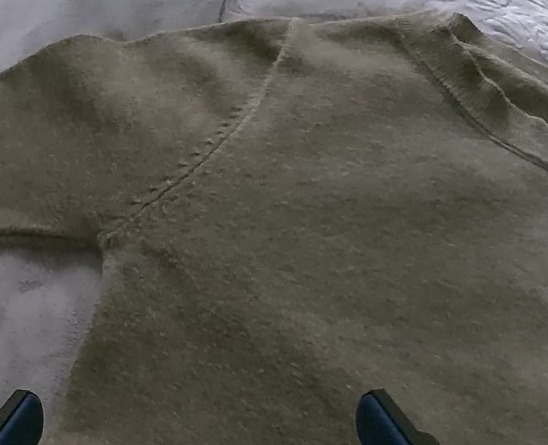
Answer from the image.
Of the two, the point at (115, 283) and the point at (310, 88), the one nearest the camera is the point at (115, 283).
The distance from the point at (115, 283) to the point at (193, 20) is 0.194 m.
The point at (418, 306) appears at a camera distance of 0.143 m.
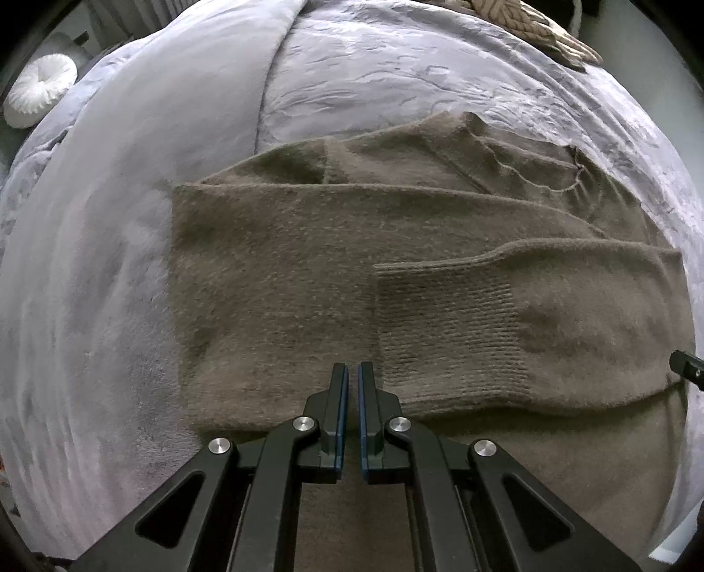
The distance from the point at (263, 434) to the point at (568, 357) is 0.169 m.
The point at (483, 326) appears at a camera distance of 0.125 m.
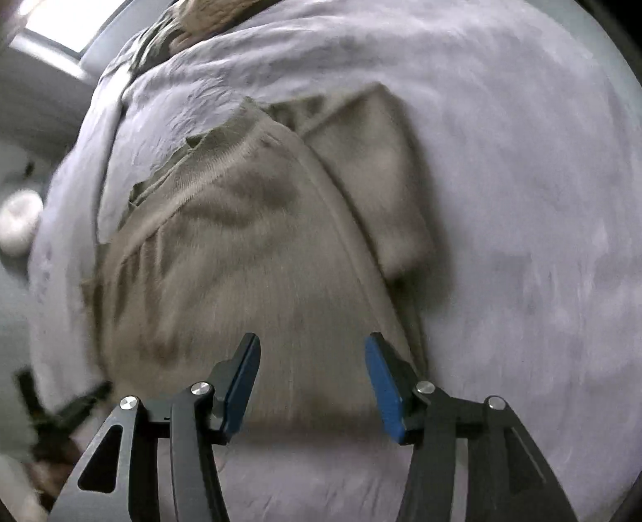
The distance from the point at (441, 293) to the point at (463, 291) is 0.014 m.
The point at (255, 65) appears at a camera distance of 0.227 m.
